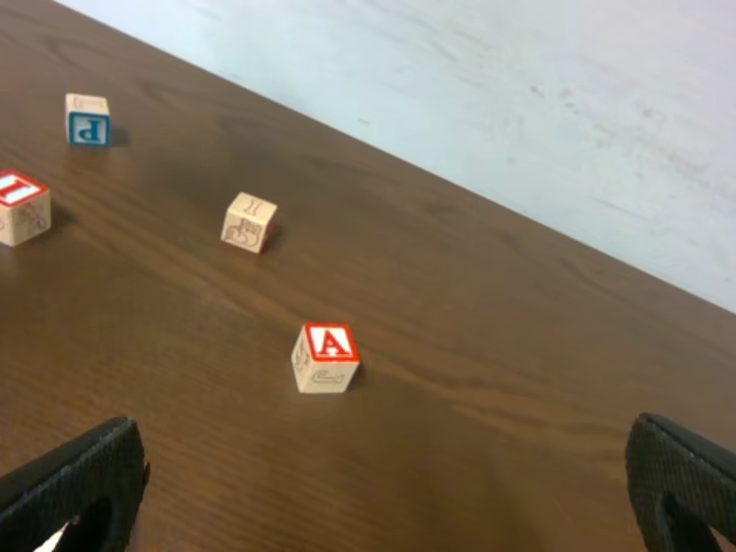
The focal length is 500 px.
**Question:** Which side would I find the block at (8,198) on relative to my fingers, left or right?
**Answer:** left

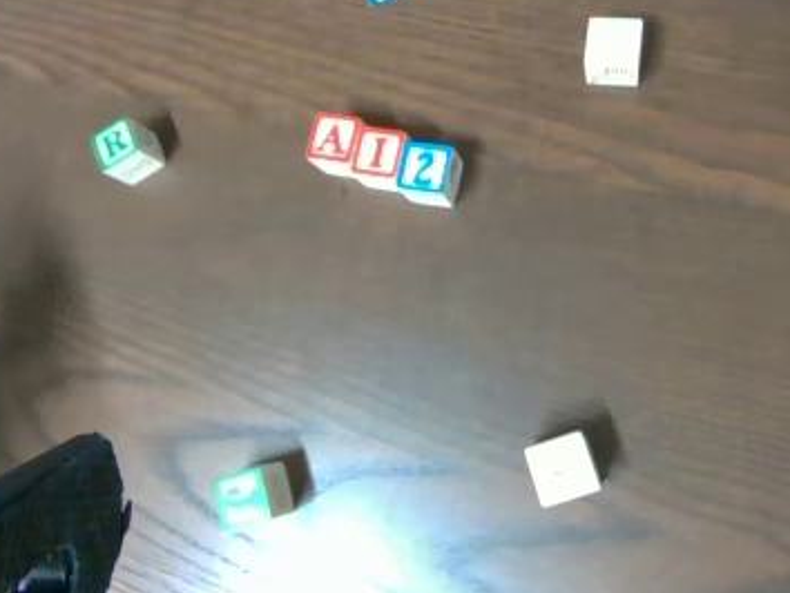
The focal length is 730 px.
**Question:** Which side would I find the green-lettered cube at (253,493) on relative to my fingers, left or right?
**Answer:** left

